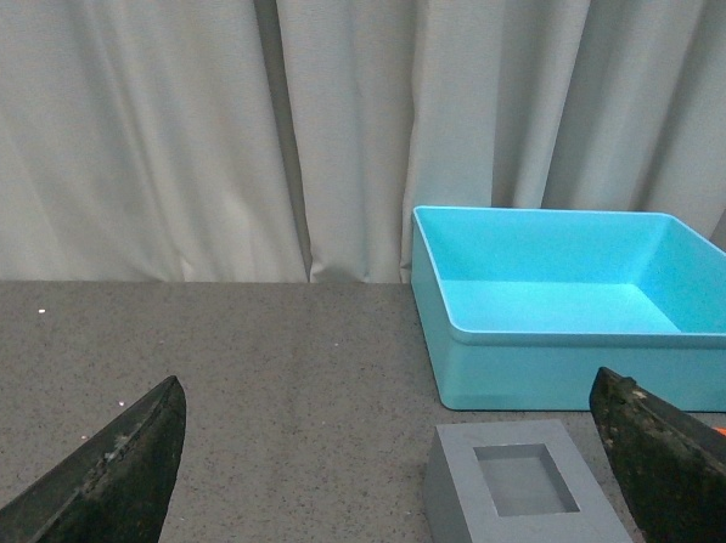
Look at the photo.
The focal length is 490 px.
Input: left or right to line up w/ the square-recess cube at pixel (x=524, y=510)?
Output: right
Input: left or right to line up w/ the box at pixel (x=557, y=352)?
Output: right
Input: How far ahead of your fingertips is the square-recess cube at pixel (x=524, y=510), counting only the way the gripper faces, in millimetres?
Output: around 113mm
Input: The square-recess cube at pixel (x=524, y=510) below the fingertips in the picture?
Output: yes
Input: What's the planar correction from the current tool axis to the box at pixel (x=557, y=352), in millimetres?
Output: right: 172mm, down: 170mm
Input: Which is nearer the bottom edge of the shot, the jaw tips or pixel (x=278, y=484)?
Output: pixel (x=278, y=484)
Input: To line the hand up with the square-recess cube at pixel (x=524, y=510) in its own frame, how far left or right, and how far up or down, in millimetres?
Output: right: 106mm, down: 195mm
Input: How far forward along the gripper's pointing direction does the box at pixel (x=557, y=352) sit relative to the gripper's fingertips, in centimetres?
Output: around 24.2cm
